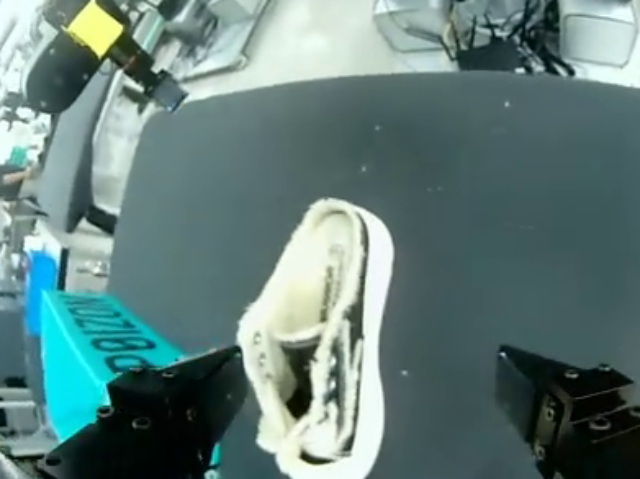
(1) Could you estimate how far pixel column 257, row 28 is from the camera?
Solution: approximately 1707mm
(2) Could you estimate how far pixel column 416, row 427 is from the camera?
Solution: approximately 256mm
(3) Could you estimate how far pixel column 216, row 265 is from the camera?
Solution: approximately 420mm
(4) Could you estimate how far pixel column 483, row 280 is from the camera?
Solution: approximately 246mm
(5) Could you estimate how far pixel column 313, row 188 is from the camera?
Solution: approximately 351mm
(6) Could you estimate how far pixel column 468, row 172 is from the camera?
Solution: approximately 264mm
